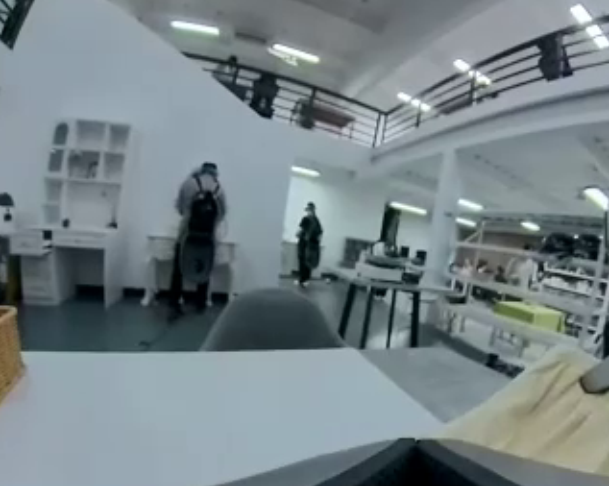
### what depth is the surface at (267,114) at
It's 5786 millimetres away.

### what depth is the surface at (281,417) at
It's 345 millimetres away.

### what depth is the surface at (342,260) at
It's 6879 millimetres away.

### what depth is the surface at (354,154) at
It's 5769 millimetres away.

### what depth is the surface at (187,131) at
It's 3587 millimetres away.

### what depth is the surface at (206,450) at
It's 278 millimetres away.

